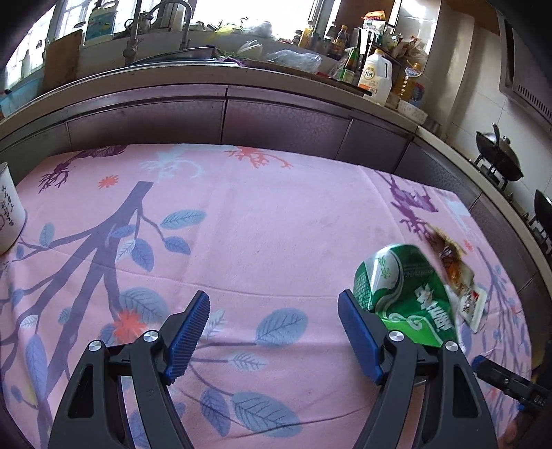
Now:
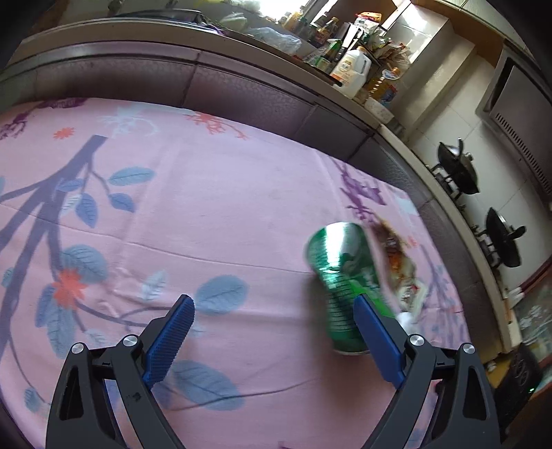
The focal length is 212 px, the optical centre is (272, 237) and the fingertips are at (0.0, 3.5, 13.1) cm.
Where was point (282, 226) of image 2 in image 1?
[337, 252]
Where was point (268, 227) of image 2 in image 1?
[323, 255]
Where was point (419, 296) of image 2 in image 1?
[479, 303]
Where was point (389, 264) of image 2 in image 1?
[447, 275]
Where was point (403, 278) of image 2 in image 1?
[463, 287]
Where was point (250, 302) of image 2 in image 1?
[311, 332]
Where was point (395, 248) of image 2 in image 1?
[452, 257]
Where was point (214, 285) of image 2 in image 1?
[274, 318]
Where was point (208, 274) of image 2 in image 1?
[268, 308]
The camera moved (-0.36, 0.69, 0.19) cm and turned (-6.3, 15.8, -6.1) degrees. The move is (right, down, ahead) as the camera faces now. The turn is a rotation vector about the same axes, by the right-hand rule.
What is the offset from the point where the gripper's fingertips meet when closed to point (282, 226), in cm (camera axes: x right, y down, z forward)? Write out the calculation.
Same point in image 1: (337, 252)
Lens distortion: small
With the camera's turn undone = (337, 252) rotated by (6.3, -15.8, 6.1) degrees = (276, 232)
Disparity in x = 276 − 282 = -6 px, too small to triangulate
Estimated depth ≈ 21.2 cm
Right of the camera = (x − centre x) × depth / focal length = (282 − 272) × 21.2 / 212 = 1.0 cm
Down from the camera = (y − centre y) × depth / focal length = (226 − 237) × 21.2 / 212 = -1.1 cm
From the fingertips = (right, down, depth) − fingertips = (1.0, -1.1, 21.2) − (0.0, 3.5, 13.1) = (1.0, -4.6, 8.1) cm
Is that point where the fingertips would close? no
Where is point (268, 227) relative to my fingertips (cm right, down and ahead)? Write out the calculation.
Same point in image 1: (323, 255)
Lens distortion: small
With the camera's turn undone = (323, 255) rotated by (6.3, -15.8, 6.1) degrees = (263, 233)
Disparity in y = 233 − 227 = 6 px, too small to triangulate
Estimated depth ≈ 20.1 cm
Right of the camera = (x − centre x) × depth / focal length = (268 − 272) × 20.1 / 212 = -0.4 cm
Down from the camera = (y − centre y) × depth / focal length = (227 − 237) × 20.1 / 212 = -0.9 cm
From the fingertips = (right, down, depth) − fingertips = (-0.4, -0.9, 20.1) − (0.0, 3.5, 13.1) = (-0.4, -4.4, 7.0) cm
Is that point where the fingertips would close? no
